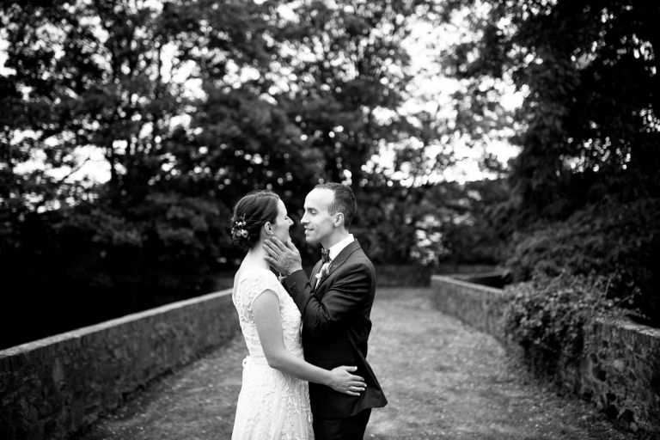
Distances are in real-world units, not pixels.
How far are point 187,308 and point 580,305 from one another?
561 cm

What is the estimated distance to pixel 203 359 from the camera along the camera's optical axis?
8562 millimetres

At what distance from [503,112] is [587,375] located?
18797mm

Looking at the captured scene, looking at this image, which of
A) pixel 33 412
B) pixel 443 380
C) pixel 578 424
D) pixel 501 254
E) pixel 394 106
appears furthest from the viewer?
pixel 394 106

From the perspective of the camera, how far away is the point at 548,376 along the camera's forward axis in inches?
267

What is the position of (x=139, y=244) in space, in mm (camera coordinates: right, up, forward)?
(-5049, -650, 14477)

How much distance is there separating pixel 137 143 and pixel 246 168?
13.6 ft

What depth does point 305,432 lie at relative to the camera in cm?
274

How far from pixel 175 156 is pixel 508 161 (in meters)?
10.5

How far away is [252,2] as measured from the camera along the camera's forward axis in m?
18.1

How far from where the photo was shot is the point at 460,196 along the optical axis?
2586cm

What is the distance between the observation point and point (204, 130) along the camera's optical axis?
16.6 m

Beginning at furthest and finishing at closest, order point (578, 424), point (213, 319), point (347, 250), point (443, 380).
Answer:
point (213, 319) > point (443, 380) > point (578, 424) > point (347, 250)

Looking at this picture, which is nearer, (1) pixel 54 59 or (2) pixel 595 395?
(2) pixel 595 395

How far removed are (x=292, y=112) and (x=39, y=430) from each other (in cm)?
1835

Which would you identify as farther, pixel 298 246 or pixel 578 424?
pixel 298 246

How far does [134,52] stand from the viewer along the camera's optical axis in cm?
1652

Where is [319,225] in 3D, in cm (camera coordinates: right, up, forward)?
(-6, -3, 294)

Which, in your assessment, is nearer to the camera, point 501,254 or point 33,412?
point 33,412

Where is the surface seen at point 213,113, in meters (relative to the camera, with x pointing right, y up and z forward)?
(-3.57, 3.28, 16.75)

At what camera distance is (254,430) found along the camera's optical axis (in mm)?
2697

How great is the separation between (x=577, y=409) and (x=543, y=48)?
502 centimetres

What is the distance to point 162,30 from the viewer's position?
16344 mm
